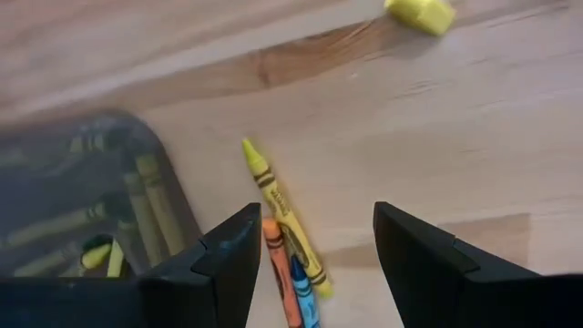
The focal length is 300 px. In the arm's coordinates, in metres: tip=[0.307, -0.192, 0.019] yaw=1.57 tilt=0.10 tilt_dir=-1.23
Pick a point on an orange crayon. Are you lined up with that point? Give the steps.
Orange crayon: at (271, 232)
Going straight down, the gripper lands at: (321, 184)
Gap right in the picture ≈ -0.023 m
Gap up in the picture ≈ -0.027 m
Picture right, in the arm's axes = (cos(yaw), sin(yaw)) = (cos(1.57), sin(1.57)) = (0.001, 1.000)
Picture up, in the arm's axes = (-sin(yaw), cos(yaw)) = (-1.000, 0.001)
Move = gap right * picture right + gap up * picture up = -0.023 * (0.001, 1.000) + (-0.027) * (-1.000, 0.001) = (0.027, -0.023) m
Goal = tip + move = (0.307, -0.192) + (0.027, -0.023) = (0.334, -0.215) m
Length of the move = sqrt(0.027^2 + (-0.023)^2) = 0.035 m
Lined up (within 0.02 m)? 0.035 >= 0.02, so no
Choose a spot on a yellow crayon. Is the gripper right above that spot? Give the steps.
Yellow crayon: at (264, 177)
Going straight down, the gripper lands at: (321, 184)
Gap right in the picture ≈ -0.026 m
Gap up in the picture ≈ 0.003 m
Picture right, in the arm's axes = (cos(yaw), sin(yaw)) = (cos(1.57), sin(1.57)) = (0.001, 1.000)
Picture up, in the arm's axes = (-sin(yaw), cos(yaw)) = (-1.000, 0.001)
Move = gap right * picture right + gap up * picture up = -0.026 * (0.001, 1.000) + 0.003 * (-1.000, 0.001) = (-0.003, -0.026) m
Goal = tip + move = (0.307, -0.192) + (-0.003, -0.026) = (0.304, -0.218) m
Length of the move = sqrt((-0.003)^2 + (-0.026)^2) = 0.026 m
Lined up (within 0.02 m)? 0.026 >= 0.02, so no
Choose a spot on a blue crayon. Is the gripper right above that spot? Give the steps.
Blue crayon: at (306, 300)
Going straight down, the gripper lands at: (321, 184)
Gap right in the picture ≈ -0.005 m
Gap up in the picture ≈ -0.068 m
Picture right, in the arm's axes = (cos(yaw), sin(yaw)) = (cos(1.57), sin(1.57)) = (0.001, 1.000)
Picture up, in the arm's axes = (-sin(yaw), cos(yaw)) = (-1.000, 0.001)
Move = gap right * picture right + gap up * picture up = -0.005 * (0.001, 1.000) + (-0.068) * (-1.000, 0.001) = (0.068, -0.005) m
Goal = tip + move = (0.307, -0.192) + (0.068, -0.005) = (0.375, -0.197) m
Length of the move = sqrt(0.068^2 + (-0.005)^2) = 0.068 m
Lined up (within 0.02 m)? 0.068 >= 0.02, so no
